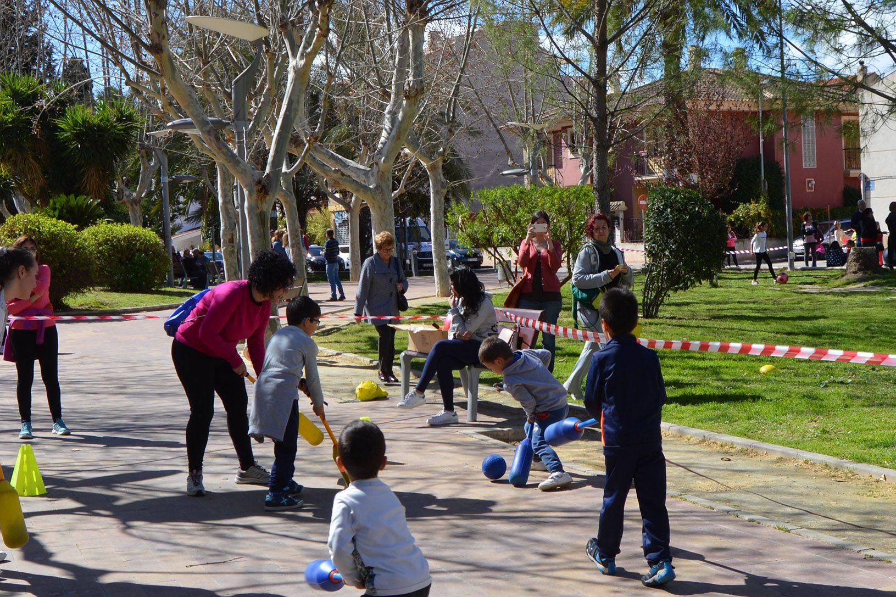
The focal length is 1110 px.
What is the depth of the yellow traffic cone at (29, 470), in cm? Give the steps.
Edge pixels: (22, 444), (39, 495)
True size ≈ 37.6 cm
Size in the image = √((39 − 22)² + (495 − 444)²) = 54 px
Distance = focal length × true size / size in the image = 1110 × 37.6 / 54 = 772.9 cm
